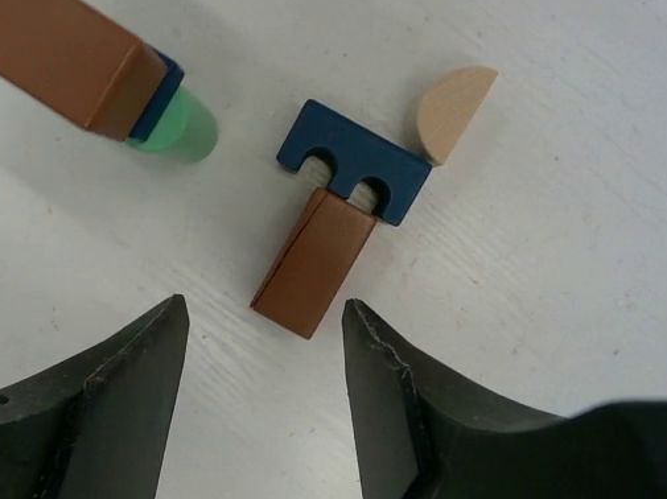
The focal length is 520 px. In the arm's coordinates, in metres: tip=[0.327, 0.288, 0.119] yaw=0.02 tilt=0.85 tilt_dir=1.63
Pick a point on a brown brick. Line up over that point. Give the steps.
Brown brick: at (315, 260)
Where the gripper would land: (278, 286)
Gap right in the picture ≈ 0.015 m
Gap up in the picture ≈ 0.012 m
Picture right, in the arm's axes = (cos(yaw), sin(yaw)) = (cos(0.02), sin(0.02)) = (1.000, 0.020)
Picture up, in the arm's axes = (-sin(yaw), cos(yaw)) = (-0.020, 1.000)
Move = gap right * picture right + gap up * picture up = 0.015 * (1.000, 0.020) + 0.012 * (-0.020, 1.000) = (0.015, 0.012) m
Target = tip + move = (0.327, 0.288) + (0.015, 0.012) = (0.342, 0.300) m
Distance to move = sqrt(0.015^2 + 0.012^2) = 0.019 m
Lined up before the move (within 0.02 m)? 0.019 < 0.02, so yes
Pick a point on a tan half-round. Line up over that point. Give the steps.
Tan half-round: at (455, 112)
Where the gripper would land: (278, 286)
Gap right in the picture ≈ 0.071 m
Gap up in the picture ≈ 0.073 m
Picture right, in the arm's axes = (cos(yaw), sin(yaw)) = (cos(0.02), sin(0.02)) = (1.000, 0.020)
Picture up, in the arm's axes = (-sin(yaw), cos(yaw)) = (-0.020, 1.000)
Move = gap right * picture right + gap up * picture up = 0.071 * (1.000, 0.020) + 0.073 * (-0.020, 1.000) = (0.070, 0.074) m
Target = tip + move = (0.327, 0.288) + (0.070, 0.074) = (0.397, 0.362) m
Distance to move = sqrt(0.070^2 + 0.074^2) = 0.102 m
Lined up before the move (within 0.02 m)? 0.102 >= 0.02, so no
